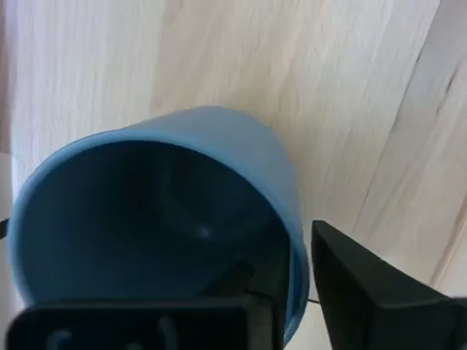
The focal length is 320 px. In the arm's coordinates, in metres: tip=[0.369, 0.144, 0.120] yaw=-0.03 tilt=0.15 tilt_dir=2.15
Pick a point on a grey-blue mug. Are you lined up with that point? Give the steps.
Grey-blue mug: pixel (144, 205)
Going straight down, the gripper lands at: (300, 186)
Error right in the picture ≈ -0.078 m
Error up in the picture ≈ -0.005 m
Picture right, in the arm's axes = (cos(yaw), sin(yaw)) = (cos(-0.03), sin(-0.03)) = (1.000, -0.030)
Picture up, in the arm's axes = (-sin(yaw), cos(yaw)) = (0.030, 1.000)
Move = error right × picture right + error up × picture up = -0.078 × (1.000, -0.030) + (-0.005) × (0.030, 1.000) = (-0.078, -0.003) m
Goal = tip + move = (0.369, 0.144) + (-0.078, -0.003) = (0.291, 0.141) m
Length of the move = √((-0.078)² + (-0.003)²) = 0.078 m
Lined up (within 0.02 m)? 0.078 ≥ 0.02, so no
